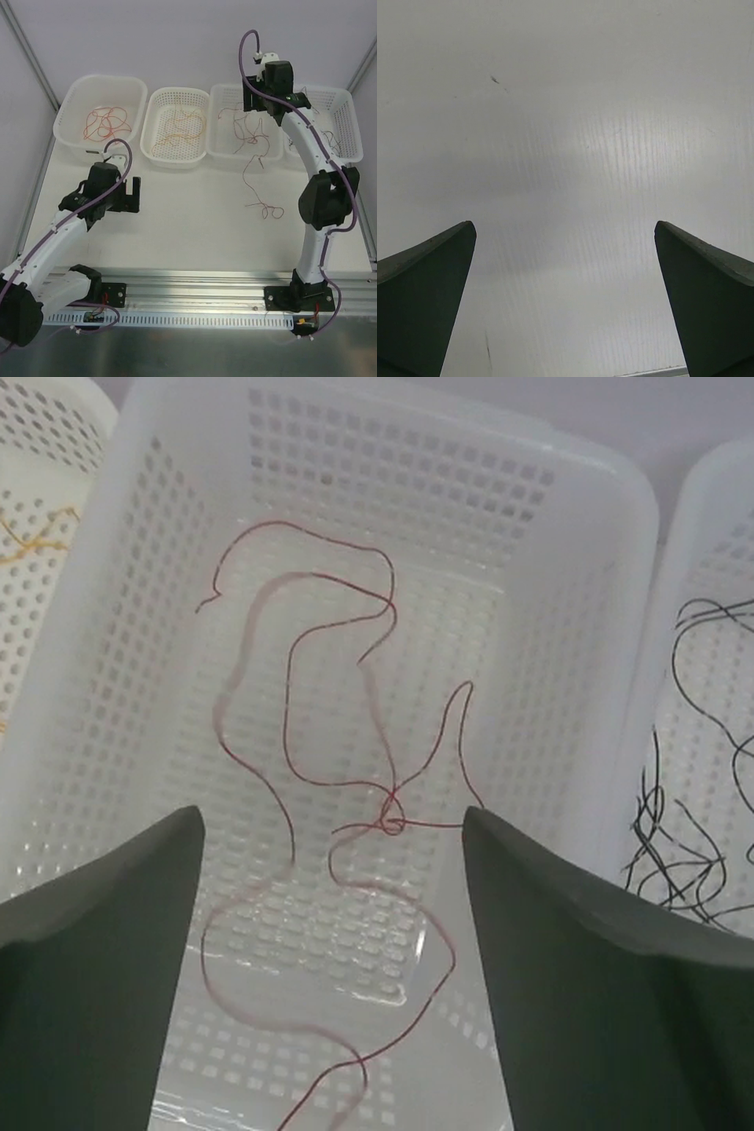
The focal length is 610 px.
the spot at (682, 766) depth estimate:
40 cm
distance camera to the small knot at (389, 824):
37 cm
direct distance the small knot at (389, 824)–the spot at (450, 462):
21 cm
Distance (the spot at (447, 842), the spot at (511, 658)):
12 cm
viewer distance to the spot at (253, 1105):
26 cm
measured depth of the spot at (270, 855):
36 cm
